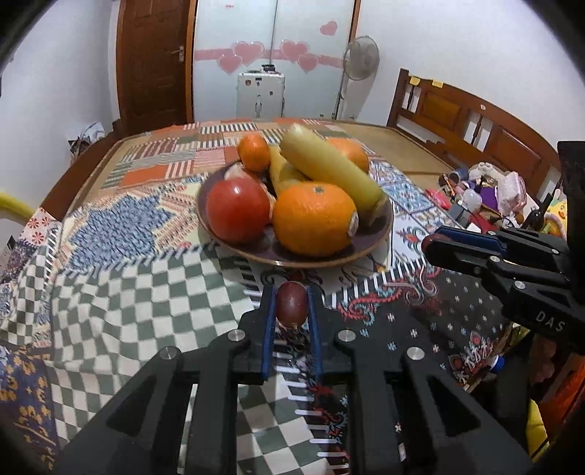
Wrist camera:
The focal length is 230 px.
**Question:** Estimate depth: the spot at <445, 259>. Round it. Reply in plain English.
**Answer:** 12 cm, roughly.

**Question:** Estimate depth: the spot at <250, 334>. Round it. Reply in plain English.
**Answer:** 8 cm, roughly.

**Question:** Estimate depth: the spot at <258, 99>. Round it. Reply in plain English.
**Answer:** 148 cm, roughly.

**Question:** Estimate depth: the spot at <294, 301>. Round it. Reply in plain English.
**Answer:** 11 cm, roughly.

